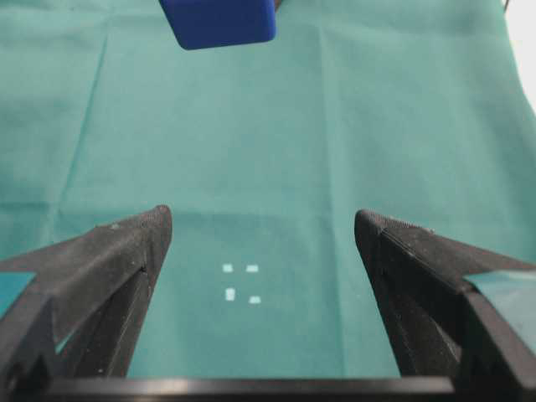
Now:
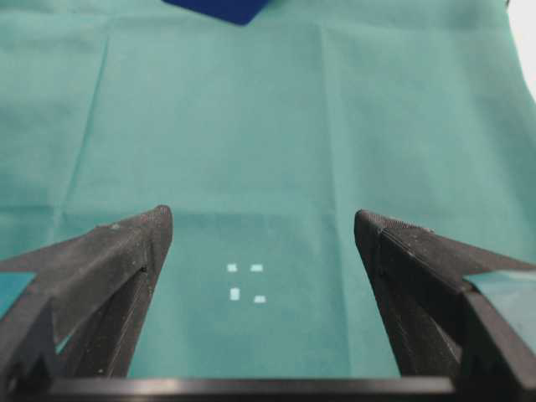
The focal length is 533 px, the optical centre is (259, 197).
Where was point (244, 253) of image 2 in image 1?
[239, 253]
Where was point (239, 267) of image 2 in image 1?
[235, 268]
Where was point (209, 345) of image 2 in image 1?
[204, 345]
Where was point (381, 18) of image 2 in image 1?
[380, 20]
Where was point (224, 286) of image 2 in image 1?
[220, 286]
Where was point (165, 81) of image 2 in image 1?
[163, 80]
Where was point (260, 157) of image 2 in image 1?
[257, 157]
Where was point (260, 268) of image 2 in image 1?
[256, 269]
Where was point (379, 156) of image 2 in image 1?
[376, 158]
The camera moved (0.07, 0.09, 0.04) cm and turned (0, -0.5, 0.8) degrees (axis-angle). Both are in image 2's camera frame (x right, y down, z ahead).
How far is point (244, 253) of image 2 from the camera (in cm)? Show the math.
Match in image 1: (239, 253)
Lens distortion: small
With the camera's turn undone = (239, 253) rotated by (0, 0.5, -0.8) degrees = (244, 253)
Parallax in x = 244 − 244 = 0 px, too small to triangulate
Depth ≈ 45.5 cm
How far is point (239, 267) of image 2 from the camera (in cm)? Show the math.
Match in image 1: (235, 268)
Lens distortion: small
With the camera's turn undone = (235, 268) rotated by (0, 0.5, -0.8) degrees = (241, 268)
Parallax in x = 241 − 239 = 2 px, too small to triangulate
Depth ≈ 44.7 cm
